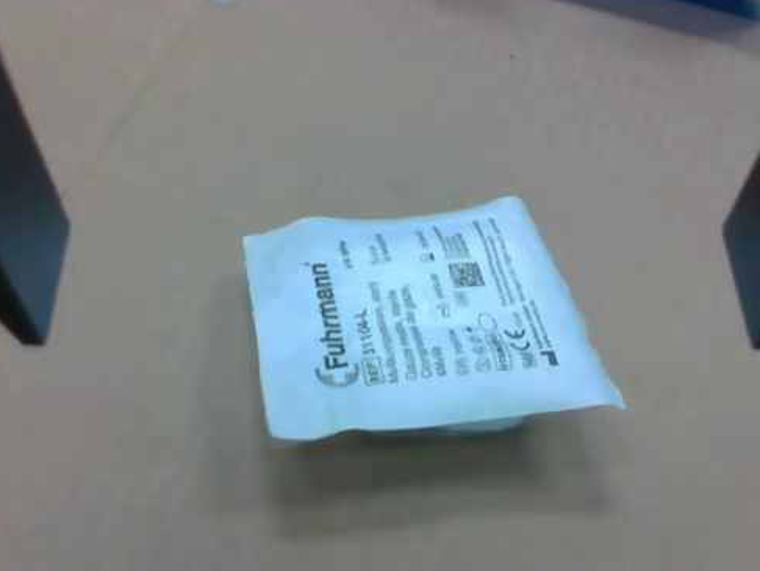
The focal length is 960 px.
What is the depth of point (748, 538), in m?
0.25
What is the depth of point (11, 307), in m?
0.11
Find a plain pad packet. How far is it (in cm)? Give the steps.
Pixel: (438, 321)
Edges: (256, 338), (574, 306)
Span in pixels = sqrt((574 - 256)^2 + (338 - 306)^2) = 320 px
Physical span ≈ 8.1 cm
Depth = focal length * physical span / span in pixels = 960 * 8.1 / 320 = 24.3 cm
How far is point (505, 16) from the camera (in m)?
0.36
